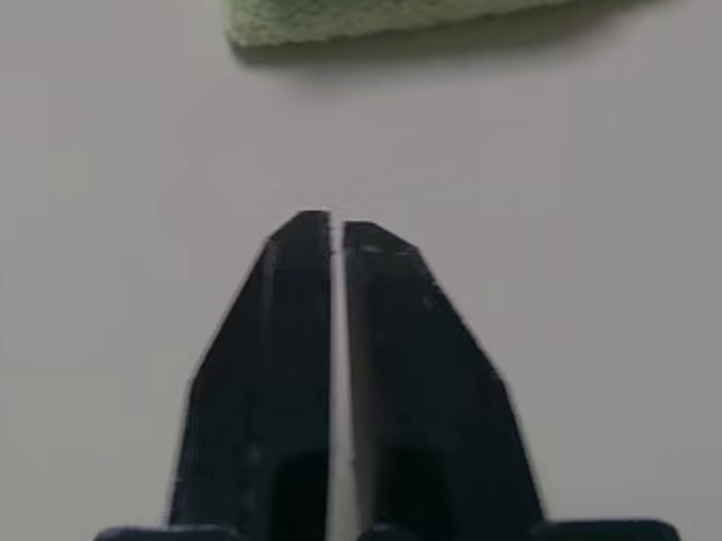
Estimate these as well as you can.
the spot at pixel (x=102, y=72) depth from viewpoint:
184 millimeters
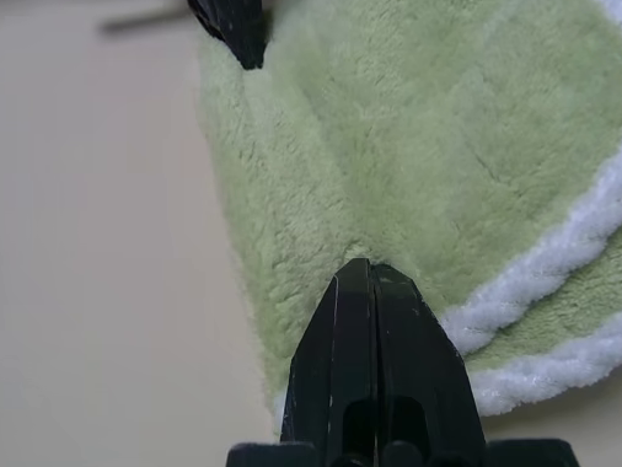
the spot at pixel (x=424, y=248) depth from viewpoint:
130 millimeters
